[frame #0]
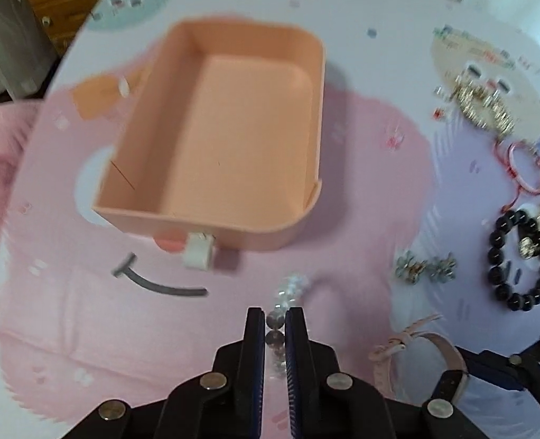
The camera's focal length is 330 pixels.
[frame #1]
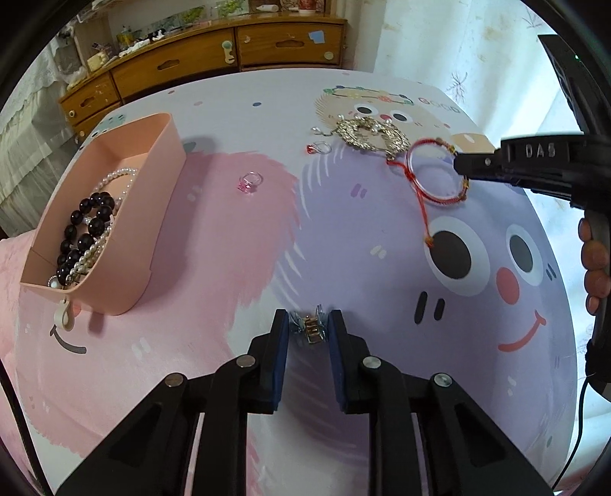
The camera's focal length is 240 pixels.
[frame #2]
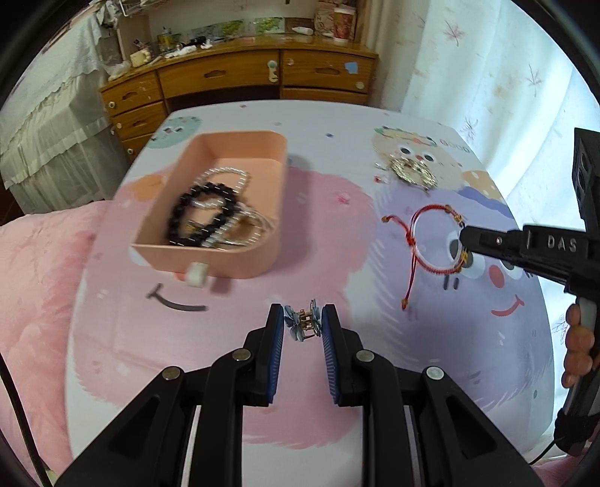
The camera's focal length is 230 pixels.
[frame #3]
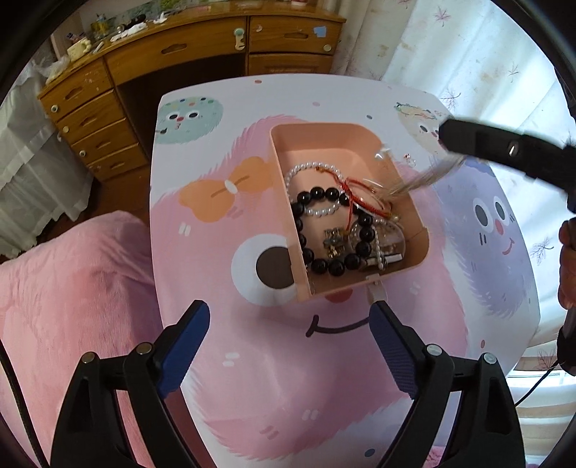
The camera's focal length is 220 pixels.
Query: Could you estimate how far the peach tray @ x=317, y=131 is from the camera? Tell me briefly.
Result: Roughly 23.0 cm.
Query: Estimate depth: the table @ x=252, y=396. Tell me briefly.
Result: Roughly 16.4 cm.
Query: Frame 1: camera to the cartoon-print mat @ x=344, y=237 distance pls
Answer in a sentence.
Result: That's 15.5 cm.
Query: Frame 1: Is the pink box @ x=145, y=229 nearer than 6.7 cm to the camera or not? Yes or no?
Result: no
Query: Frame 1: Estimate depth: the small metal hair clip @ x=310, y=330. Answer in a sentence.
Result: That's 12.4 cm.
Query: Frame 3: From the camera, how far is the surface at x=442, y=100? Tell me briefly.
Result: About 39.8 cm.
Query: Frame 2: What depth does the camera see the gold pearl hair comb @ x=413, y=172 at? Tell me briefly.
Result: Estimated at 29.7 cm.
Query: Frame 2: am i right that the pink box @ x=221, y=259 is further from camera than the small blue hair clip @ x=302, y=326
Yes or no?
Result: yes
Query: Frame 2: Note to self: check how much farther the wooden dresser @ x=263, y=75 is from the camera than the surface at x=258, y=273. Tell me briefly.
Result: 44.2 cm more distance.
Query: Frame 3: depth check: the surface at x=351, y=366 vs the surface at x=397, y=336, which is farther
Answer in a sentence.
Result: The surface at x=351, y=366 is deeper.
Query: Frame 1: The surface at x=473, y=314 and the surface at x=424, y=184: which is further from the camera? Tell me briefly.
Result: the surface at x=424, y=184
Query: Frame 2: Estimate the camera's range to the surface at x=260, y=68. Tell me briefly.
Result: Approximately 62.2 cm.
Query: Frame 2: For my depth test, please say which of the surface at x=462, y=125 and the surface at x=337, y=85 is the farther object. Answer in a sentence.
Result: I'd go with the surface at x=337, y=85.
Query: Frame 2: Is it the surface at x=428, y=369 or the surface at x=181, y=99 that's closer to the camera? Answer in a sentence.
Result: It's the surface at x=428, y=369.
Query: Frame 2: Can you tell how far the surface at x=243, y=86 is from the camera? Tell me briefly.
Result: 69.1 cm, roughly.
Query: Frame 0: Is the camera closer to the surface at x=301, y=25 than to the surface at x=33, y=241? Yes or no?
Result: no
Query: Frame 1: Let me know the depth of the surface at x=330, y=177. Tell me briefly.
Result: Around 17.8 cm.
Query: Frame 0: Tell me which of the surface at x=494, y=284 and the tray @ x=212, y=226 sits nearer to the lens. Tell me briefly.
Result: The tray @ x=212, y=226, it seems.
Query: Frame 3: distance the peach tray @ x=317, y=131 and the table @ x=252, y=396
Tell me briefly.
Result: Roughly 28.2 cm in a straight line.
